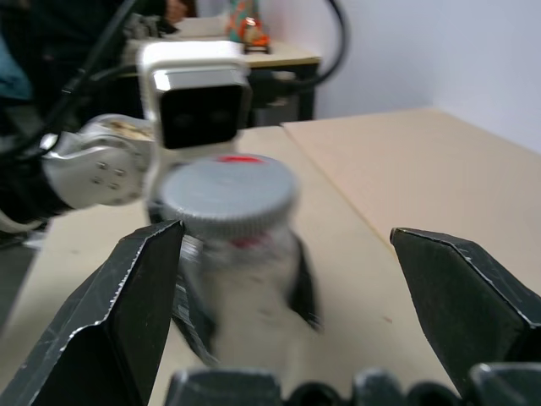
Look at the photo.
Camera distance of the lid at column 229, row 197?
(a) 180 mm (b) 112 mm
(b)
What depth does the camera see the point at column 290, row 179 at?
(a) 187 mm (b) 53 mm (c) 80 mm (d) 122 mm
(d)
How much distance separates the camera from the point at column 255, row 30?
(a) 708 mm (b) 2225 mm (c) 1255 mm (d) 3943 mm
(c)
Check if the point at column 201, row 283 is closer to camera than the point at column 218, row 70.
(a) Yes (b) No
(a)
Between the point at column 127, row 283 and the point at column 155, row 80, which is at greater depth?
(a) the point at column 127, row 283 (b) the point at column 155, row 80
(b)
